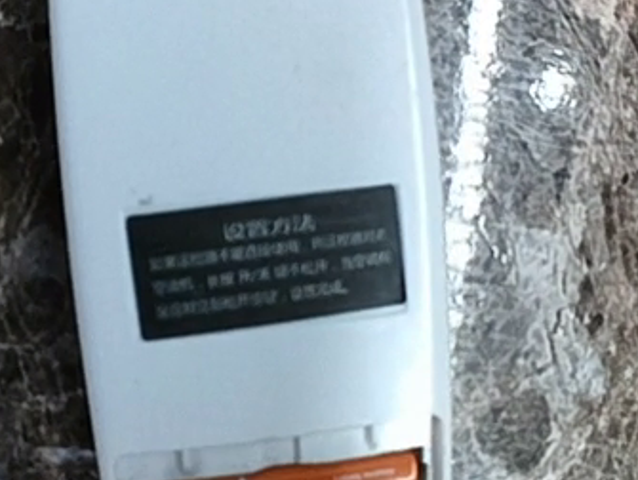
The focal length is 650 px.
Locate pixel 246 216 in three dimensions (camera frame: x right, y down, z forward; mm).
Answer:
(-10, -3, 86)

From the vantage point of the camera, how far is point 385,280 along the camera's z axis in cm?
9.1

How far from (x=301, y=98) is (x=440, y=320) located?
0.038 m

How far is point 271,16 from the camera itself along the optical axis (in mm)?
85

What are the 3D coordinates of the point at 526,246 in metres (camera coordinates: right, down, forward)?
(0.038, 0.001, 0.115)

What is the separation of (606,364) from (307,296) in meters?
0.070

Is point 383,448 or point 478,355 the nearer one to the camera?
point 383,448

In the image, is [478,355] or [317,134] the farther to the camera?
[478,355]

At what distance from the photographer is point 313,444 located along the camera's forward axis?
3.59 inches

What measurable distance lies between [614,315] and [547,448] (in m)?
0.029

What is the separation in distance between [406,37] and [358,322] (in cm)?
4.1

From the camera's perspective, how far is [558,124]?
115 mm

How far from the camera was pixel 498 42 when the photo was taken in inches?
4.41

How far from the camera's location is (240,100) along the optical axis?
0.085 meters

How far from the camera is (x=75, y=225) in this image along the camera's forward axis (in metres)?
0.082

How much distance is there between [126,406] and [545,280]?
0.077 meters

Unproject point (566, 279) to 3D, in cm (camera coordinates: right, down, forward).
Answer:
(4.7, 0.7, 11.7)

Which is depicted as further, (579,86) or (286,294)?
(579,86)

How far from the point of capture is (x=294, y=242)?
0.088 metres

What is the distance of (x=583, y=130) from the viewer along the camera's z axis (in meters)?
0.117
